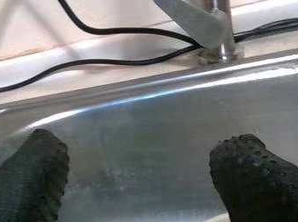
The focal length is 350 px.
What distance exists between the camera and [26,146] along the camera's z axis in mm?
91

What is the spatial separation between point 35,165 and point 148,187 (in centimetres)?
29.5

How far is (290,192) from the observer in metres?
0.072

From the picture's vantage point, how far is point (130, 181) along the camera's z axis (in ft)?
1.196

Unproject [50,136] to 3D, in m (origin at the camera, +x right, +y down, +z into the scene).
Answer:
(-0.028, 0.007, 0.098)

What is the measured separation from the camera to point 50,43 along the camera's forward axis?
1.424 feet

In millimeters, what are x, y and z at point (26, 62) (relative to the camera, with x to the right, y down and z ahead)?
(-157, -63, 436)

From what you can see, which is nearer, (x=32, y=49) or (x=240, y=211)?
(x=240, y=211)

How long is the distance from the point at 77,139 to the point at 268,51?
0.207 metres

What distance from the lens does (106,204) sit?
37.0 centimetres

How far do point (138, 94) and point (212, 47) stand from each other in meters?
0.080

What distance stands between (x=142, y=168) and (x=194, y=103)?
87 millimetres

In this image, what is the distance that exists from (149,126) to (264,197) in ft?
0.860

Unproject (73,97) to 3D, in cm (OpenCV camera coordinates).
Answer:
(-7.9, -1.4, 35.7)

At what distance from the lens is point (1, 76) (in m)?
0.439

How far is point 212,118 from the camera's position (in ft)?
1.072

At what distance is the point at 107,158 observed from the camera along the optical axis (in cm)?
35.5

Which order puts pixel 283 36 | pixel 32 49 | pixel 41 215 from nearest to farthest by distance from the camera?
pixel 41 215, pixel 283 36, pixel 32 49

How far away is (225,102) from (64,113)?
0.153 meters

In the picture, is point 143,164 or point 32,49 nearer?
point 143,164

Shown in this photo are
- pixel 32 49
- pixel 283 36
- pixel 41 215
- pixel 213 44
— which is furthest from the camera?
pixel 32 49

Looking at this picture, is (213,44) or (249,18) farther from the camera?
(249,18)

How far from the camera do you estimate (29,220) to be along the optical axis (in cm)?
6.4
